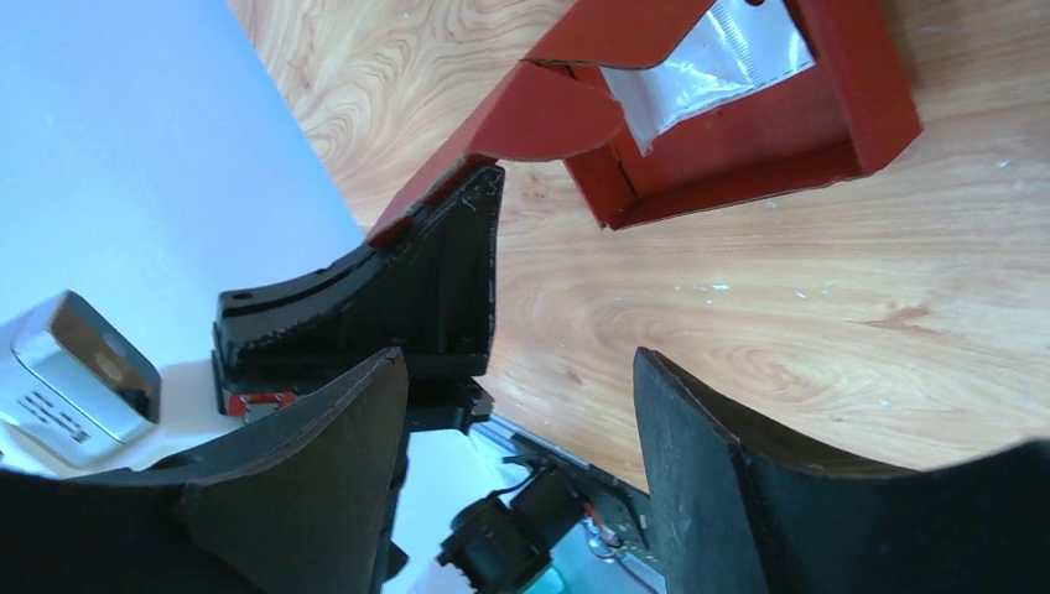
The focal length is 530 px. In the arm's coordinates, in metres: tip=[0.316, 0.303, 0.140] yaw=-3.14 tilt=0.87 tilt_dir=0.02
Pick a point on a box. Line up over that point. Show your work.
Box: at (821, 129)
Where the gripper would land: (732, 192)
Error right in the picture ≈ 0.015 m
Error up in the picture ≈ 0.029 m
Picture right, in the arm's axes = (cos(yaw), sin(yaw)) = (cos(-3.14), sin(-3.14)) = (-1.000, -0.002)
Picture up, in the arm's axes = (-sin(yaw), cos(yaw)) = (0.002, -1.000)
Move = error right · picture right + error up · picture up = 0.015 · (-1.000, -0.002) + 0.029 · (0.002, -1.000) = (-0.015, -0.029) m
New position = tip + move = (0.316, 0.303) + (-0.015, -0.029) = (0.301, 0.274) m
Distance to move = √((-0.015)² + (-0.029)²) = 0.033 m
Lined up before moving (within 0.02 m)? 0.033 ≥ 0.02, so no
